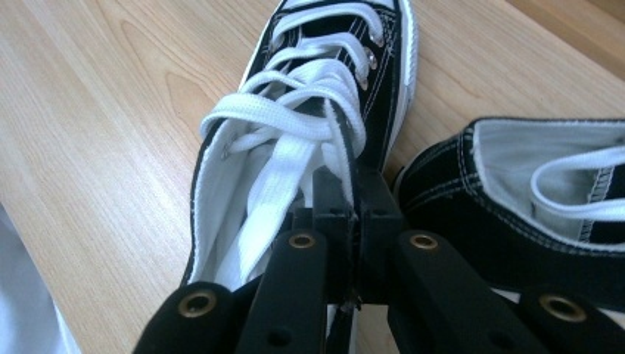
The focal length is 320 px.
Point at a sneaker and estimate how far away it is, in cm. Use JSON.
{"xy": [534, 232], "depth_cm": 9.9}
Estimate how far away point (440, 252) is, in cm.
6.8
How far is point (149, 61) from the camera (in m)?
0.215
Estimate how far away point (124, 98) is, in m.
0.208
